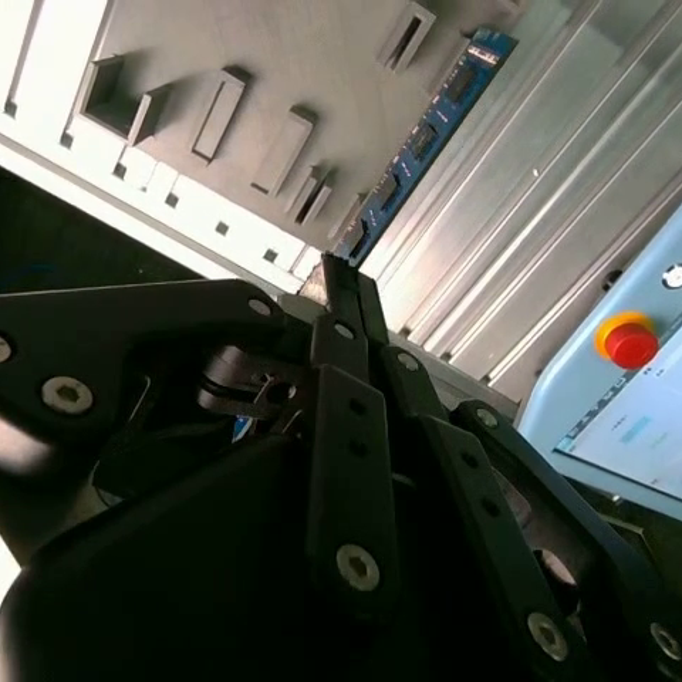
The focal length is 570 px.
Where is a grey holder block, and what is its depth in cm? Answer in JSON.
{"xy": [277, 164], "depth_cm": 36.2}
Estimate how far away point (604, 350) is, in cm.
37.7
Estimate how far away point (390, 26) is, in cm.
32.4
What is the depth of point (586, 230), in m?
0.382
